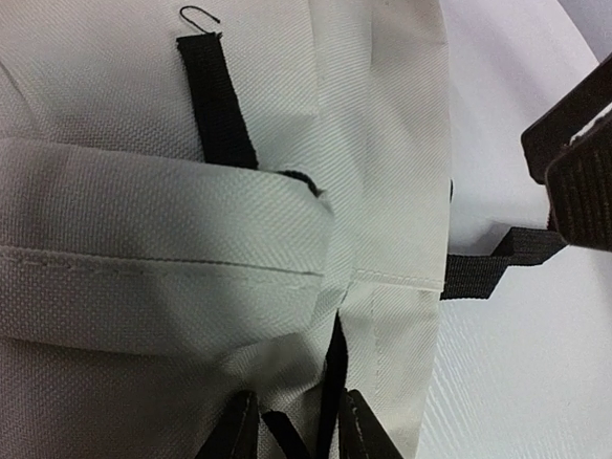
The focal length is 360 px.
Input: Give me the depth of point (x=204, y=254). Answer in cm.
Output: about 6.5 cm
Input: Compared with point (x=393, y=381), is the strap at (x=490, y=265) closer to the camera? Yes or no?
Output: no
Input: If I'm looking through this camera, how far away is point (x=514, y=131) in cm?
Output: about 21.5 cm
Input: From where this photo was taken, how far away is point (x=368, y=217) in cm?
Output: about 11.8 cm
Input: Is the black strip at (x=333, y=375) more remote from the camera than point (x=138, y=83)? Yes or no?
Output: yes
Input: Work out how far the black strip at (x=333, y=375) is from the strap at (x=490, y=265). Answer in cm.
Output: about 11.3 cm
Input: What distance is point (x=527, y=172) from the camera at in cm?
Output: about 21.2 cm
